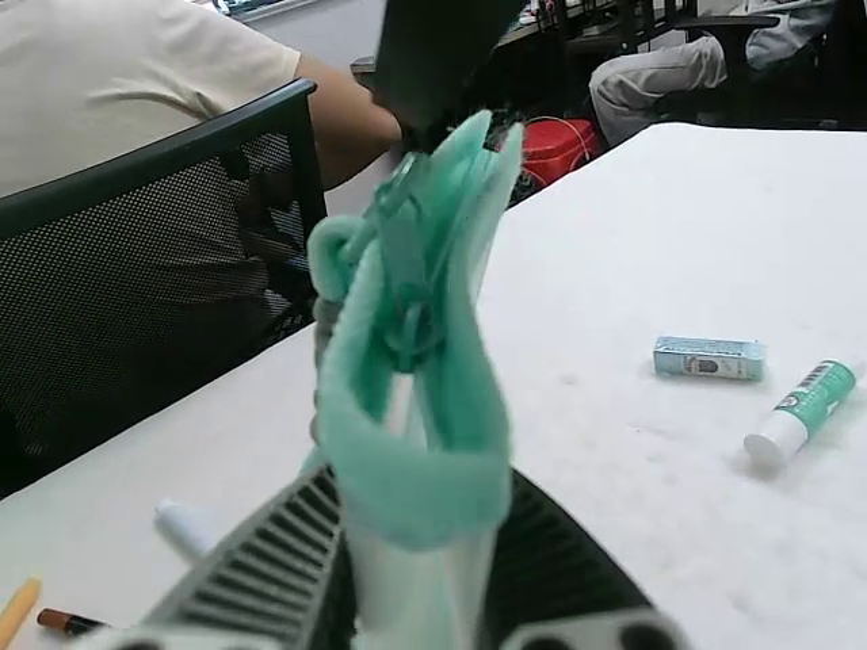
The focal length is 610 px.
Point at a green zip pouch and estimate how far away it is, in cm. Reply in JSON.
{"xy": [420, 406], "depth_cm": 10.7}
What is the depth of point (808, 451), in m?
0.288
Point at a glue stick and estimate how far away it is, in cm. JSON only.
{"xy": [801, 415], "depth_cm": 29.1}
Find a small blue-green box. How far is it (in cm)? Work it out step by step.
Pixel: (707, 355)
Edge pixels: (707, 376), (709, 338)
Size in pixels = √((709 - 707)² + (376 - 338)²) = 38 px
True size ≈ 2.1 cm
Distance from the camera = focal length · true size / size in pixels = 610 · 2.1 / 38 = 33.7 cm
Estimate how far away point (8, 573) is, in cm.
38.6
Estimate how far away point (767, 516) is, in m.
0.264
